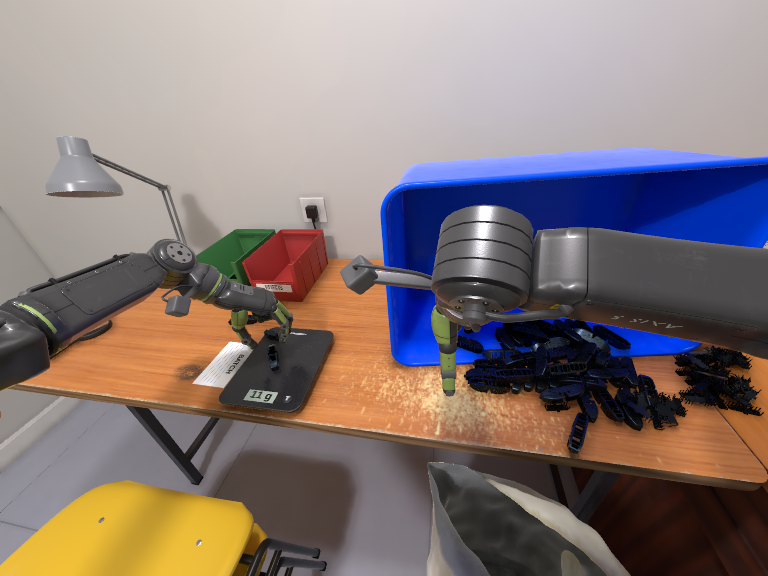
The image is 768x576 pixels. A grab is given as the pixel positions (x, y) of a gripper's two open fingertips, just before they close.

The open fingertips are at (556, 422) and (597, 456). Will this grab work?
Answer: Yes

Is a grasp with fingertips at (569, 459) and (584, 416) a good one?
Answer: No

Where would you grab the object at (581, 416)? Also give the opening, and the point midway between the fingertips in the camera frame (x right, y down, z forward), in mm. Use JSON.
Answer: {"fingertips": [[562, 429], [590, 443]], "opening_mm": 40, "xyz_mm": [305, 235, 481]}

